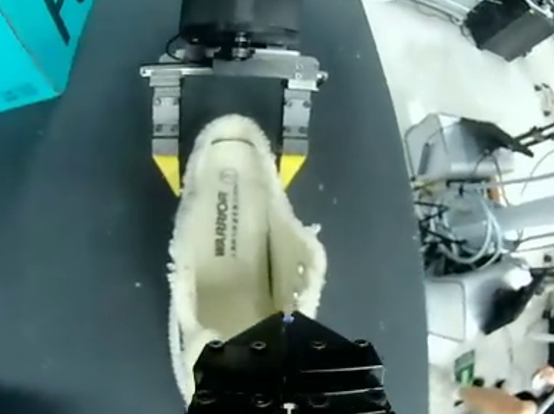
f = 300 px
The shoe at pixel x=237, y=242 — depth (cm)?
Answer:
~23.9cm
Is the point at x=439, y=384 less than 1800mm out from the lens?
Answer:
yep
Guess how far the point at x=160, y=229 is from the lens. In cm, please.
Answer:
~24.9cm
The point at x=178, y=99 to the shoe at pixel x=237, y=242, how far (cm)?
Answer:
~11.9cm
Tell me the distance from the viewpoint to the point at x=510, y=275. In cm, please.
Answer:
~85.1cm
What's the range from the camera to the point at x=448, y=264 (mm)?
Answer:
~940mm
